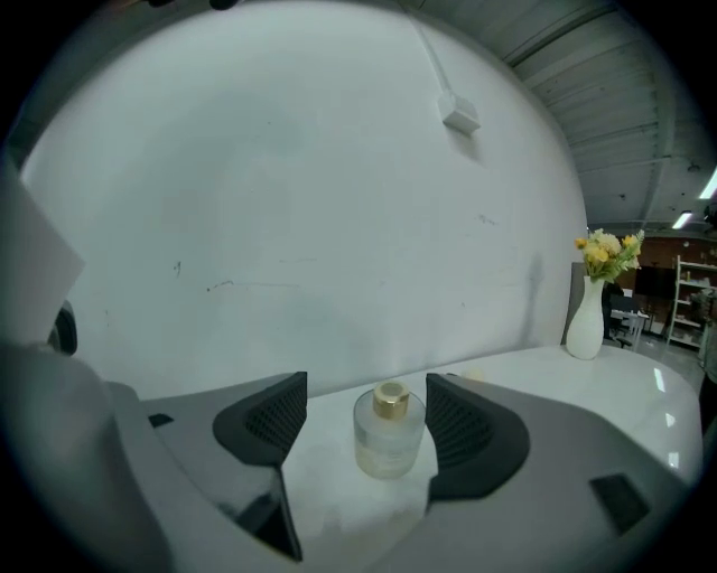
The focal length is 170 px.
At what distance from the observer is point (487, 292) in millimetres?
343

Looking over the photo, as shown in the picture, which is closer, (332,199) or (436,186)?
(332,199)

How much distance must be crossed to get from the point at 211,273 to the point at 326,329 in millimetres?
195

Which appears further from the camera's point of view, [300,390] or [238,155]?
[238,155]

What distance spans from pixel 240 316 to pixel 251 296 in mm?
36

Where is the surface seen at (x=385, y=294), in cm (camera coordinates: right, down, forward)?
(4.1, 1.1, 27.3)

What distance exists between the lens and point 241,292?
21.5 cm

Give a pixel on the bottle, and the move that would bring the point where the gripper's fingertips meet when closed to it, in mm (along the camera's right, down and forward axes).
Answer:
(389, 434), offset (29, 62, 0)

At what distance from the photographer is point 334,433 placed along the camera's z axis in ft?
0.65

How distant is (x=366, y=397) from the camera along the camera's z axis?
0.467 feet

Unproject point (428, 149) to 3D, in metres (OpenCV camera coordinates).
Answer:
(0.134, -0.275, 0.266)

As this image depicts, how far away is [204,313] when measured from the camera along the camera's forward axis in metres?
0.20

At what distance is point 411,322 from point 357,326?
99 millimetres

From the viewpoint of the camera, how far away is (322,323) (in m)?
0.25

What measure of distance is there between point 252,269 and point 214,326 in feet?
0.36

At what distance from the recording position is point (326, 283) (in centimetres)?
24.7

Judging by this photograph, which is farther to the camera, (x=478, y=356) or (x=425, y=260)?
(x=478, y=356)

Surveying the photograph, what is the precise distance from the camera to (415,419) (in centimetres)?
11.7
